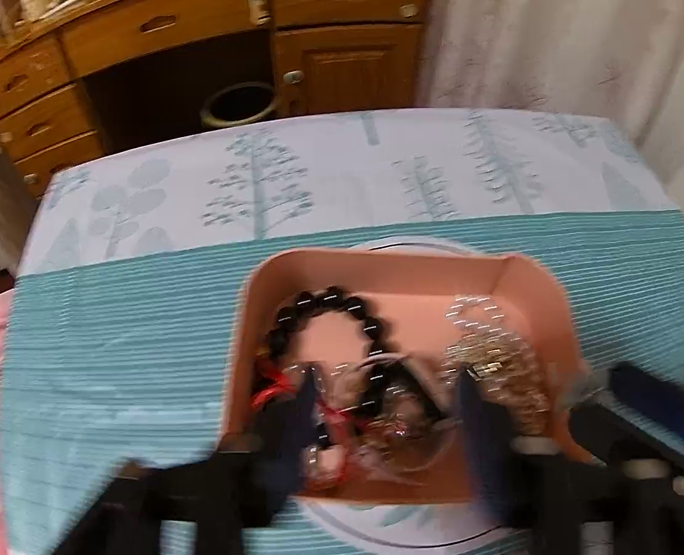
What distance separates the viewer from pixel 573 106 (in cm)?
45.5

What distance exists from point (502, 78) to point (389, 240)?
0.459 m

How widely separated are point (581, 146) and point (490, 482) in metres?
0.385

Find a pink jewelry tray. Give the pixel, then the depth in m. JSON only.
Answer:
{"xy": [384, 273], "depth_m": 0.217}

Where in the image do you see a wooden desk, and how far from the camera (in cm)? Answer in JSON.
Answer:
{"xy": [199, 26], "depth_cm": 63.8}

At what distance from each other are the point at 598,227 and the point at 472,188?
119mm

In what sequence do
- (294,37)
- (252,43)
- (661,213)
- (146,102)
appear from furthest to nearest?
(146,102), (252,43), (294,37), (661,213)

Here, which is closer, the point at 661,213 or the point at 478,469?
the point at 478,469

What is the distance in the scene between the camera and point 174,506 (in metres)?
0.069

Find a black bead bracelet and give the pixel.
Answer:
(322,306)

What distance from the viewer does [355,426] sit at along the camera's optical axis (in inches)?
6.94

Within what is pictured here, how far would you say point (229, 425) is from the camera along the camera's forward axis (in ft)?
0.528

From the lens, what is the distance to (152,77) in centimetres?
98.8

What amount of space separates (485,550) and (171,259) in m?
0.278

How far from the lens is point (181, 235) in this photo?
26.9 cm

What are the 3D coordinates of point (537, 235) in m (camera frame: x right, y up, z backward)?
(0.151, 0.033, -0.264)

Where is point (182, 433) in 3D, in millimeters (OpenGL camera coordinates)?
(-96, -91, -198)

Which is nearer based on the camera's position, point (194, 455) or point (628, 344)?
point (194, 455)

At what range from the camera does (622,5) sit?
285 millimetres

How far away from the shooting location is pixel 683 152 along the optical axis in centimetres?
27.1
